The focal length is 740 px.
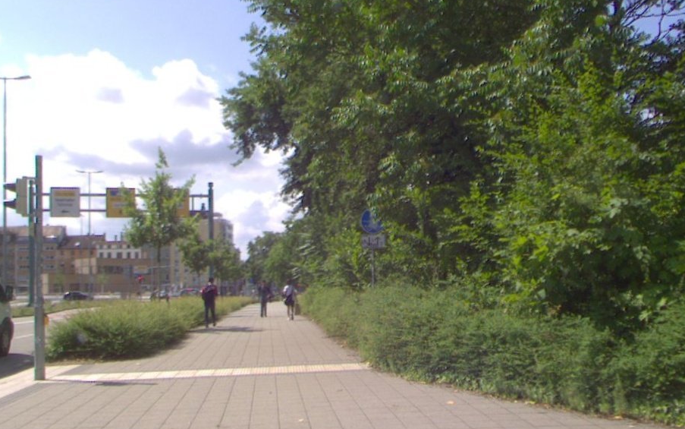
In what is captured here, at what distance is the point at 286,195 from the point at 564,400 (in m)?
28.3

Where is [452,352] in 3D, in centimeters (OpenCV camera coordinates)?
(141, 170, 949)

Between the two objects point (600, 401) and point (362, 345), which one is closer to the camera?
point (600, 401)

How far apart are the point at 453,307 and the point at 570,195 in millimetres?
2504

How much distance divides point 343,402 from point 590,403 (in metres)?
2.71

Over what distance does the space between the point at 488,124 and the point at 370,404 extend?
17.5ft

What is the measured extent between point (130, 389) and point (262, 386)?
73.9 inches

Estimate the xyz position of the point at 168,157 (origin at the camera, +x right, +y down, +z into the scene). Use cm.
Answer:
(-588, -182, 2510)

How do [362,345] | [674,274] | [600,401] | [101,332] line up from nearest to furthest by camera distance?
[600,401] < [674,274] < [362,345] < [101,332]

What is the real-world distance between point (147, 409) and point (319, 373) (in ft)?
11.6

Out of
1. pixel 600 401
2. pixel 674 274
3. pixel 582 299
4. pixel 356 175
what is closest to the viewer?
pixel 600 401

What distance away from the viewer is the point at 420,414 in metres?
7.74

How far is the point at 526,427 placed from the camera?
22.8 feet

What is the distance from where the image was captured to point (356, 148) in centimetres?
2026

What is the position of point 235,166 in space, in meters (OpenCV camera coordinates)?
(-5.10, -2.16, 35.65)

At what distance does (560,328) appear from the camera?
8.60 metres

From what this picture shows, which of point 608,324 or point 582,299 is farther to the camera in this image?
point 582,299

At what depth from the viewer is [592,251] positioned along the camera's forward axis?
868cm

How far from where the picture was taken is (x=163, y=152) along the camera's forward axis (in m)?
25.0

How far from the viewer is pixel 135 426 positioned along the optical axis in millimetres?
7412

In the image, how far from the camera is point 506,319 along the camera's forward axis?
9.51m

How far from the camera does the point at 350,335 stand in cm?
1571

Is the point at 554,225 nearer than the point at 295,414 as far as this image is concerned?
No
